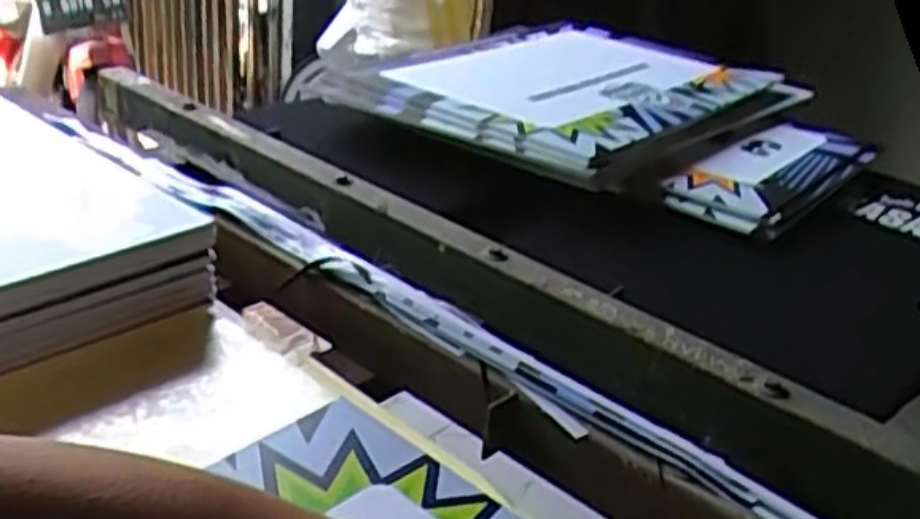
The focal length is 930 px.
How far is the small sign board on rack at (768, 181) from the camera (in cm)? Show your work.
Endpoints: (662, 202), (876, 150)
True size ≈ 27.9 cm
Apparent size = √((876 - 662)² + (202 - 150)²) = 220 px
Depth = focal length × true size / apparent size = 930 × 27.9 / 220 = 117.9 cm
